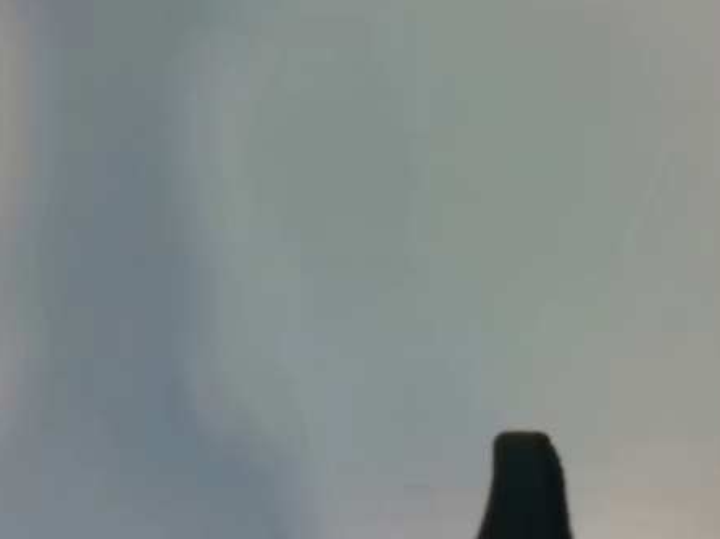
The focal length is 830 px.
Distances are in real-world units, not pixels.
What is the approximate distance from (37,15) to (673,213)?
21.9 cm

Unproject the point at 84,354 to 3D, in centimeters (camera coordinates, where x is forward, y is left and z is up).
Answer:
(28.4, 9.0, -2.7)

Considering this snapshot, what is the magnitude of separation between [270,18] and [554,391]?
0.155 meters

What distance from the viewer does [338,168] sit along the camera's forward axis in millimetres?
279

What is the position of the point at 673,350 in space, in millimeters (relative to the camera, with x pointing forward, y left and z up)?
(275, -104, -27)

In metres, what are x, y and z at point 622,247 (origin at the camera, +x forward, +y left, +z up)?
(0.276, -0.088, 0.007)

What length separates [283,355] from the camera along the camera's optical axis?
11.14 inches

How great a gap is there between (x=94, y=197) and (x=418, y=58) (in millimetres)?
117

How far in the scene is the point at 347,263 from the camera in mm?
282

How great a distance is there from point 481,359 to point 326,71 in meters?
0.109

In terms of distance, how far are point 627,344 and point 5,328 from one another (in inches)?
8.04

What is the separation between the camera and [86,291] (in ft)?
0.932

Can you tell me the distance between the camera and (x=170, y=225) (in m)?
0.282

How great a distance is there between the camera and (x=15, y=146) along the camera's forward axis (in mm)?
280

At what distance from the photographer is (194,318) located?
0.930 feet

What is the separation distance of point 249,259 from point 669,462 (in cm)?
15.5

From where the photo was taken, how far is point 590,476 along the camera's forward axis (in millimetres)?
281

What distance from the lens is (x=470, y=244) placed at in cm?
27.9
